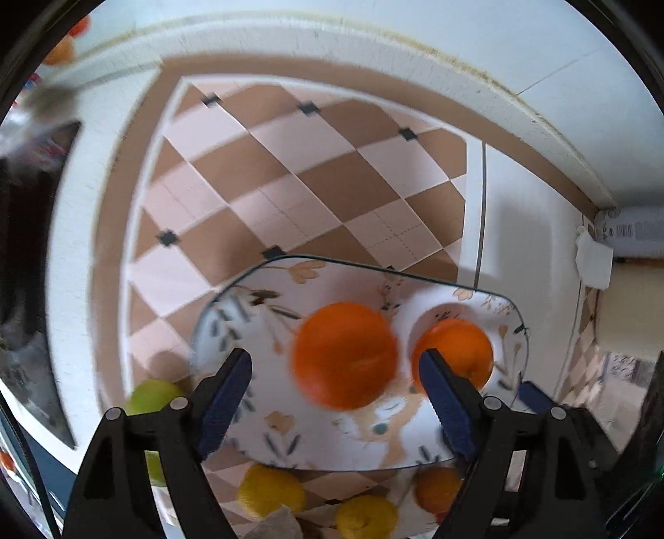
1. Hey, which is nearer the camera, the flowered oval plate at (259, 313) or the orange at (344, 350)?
the orange
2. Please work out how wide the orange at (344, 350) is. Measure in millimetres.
around 59 millimetres
